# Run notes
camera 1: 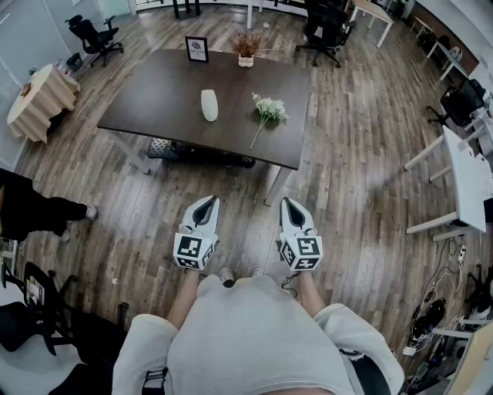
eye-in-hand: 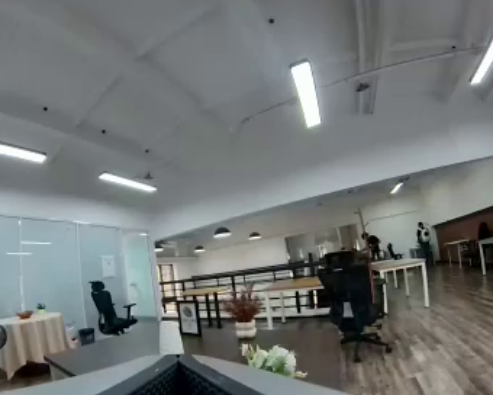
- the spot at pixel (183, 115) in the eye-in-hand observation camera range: 3.53 meters
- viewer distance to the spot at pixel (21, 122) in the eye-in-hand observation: 2.07 meters
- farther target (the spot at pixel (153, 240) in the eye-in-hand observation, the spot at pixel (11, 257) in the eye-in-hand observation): the spot at pixel (153, 240) in the eye-in-hand observation
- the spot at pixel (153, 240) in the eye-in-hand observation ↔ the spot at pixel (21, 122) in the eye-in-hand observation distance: 3.76 meters
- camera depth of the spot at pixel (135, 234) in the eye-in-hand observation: 4.61 meters
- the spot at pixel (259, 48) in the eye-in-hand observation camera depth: 2.62 meters
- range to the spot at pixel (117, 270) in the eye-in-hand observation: 3.76 meters
